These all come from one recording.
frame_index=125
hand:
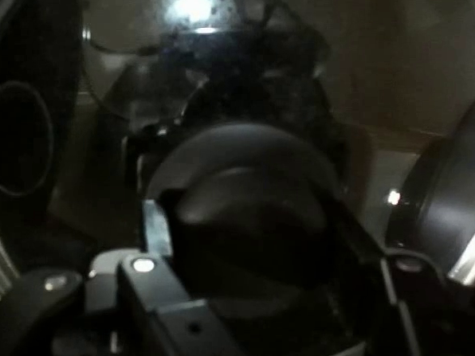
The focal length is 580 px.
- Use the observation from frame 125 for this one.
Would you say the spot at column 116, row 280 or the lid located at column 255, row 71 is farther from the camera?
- the lid located at column 255, row 71
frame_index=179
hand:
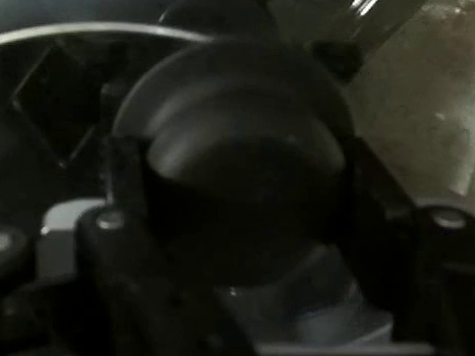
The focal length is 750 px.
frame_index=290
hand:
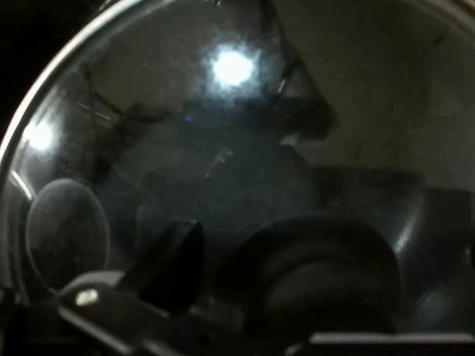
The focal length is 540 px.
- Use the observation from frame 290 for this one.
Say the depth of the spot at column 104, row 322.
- 109 millimeters
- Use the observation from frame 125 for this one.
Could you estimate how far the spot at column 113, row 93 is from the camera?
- 188 millimeters
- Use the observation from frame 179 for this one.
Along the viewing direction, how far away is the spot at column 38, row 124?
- 197 millimeters
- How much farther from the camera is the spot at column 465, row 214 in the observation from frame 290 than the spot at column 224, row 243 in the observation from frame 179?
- 30 millimeters
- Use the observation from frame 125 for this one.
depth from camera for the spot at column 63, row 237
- 202 millimeters
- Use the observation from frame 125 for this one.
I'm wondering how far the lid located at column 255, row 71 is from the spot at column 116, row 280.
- 89 millimeters
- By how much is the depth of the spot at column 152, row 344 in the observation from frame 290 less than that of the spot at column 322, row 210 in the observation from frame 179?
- 57 millimeters
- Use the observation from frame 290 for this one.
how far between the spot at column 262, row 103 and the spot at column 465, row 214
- 81 millimeters
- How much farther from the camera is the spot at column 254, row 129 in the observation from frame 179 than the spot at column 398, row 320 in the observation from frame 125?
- 39 millimeters
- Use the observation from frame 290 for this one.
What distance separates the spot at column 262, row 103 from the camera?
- 172 millimeters
